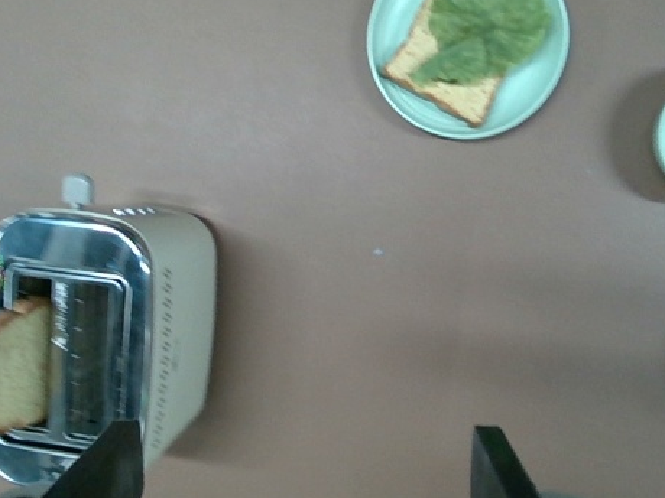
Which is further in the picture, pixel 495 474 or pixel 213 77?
pixel 213 77

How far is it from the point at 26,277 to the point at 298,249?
26.7cm

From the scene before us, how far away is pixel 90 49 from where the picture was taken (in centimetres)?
63.5

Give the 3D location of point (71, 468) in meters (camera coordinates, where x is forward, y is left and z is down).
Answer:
(0.124, 0.057, 0.048)

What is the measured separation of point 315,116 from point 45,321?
33.3cm

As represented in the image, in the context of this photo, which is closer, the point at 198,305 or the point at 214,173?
the point at 198,305

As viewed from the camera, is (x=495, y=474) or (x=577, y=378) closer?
(x=495, y=474)

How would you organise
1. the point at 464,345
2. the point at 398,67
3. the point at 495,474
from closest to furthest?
the point at 495,474, the point at 398,67, the point at 464,345

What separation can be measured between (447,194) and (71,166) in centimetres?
43.0

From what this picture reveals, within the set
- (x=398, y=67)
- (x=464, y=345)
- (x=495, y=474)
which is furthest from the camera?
(x=464, y=345)

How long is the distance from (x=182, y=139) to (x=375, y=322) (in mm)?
297

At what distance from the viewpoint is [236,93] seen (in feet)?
2.028

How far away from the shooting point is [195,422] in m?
0.660

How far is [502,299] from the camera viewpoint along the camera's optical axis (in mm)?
601

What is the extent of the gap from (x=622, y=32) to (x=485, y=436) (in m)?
0.561

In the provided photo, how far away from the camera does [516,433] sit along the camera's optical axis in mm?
612

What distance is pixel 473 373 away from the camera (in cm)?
61.2

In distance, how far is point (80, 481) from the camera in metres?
0.119

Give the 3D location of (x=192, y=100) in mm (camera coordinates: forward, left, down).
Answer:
(625, 155, -166)

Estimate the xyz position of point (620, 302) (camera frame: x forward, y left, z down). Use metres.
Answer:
(0.585, -0.305, 0.057)

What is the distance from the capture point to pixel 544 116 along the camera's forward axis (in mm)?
578

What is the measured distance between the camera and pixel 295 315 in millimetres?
632

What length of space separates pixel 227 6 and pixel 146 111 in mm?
148
